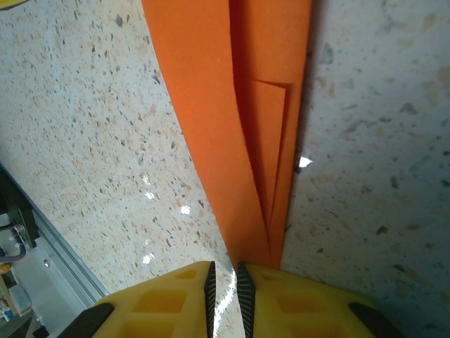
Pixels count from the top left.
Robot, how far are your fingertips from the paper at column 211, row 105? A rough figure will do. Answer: The separation between the fingertips and the paper at column 211, row 105 measures 6 centimetres.
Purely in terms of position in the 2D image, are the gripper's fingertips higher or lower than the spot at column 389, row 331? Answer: The gripper's fingertips are higher in the 2D image.
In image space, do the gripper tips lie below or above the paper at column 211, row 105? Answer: In the image, the gripper tips are below the paper at column 211, row 105.
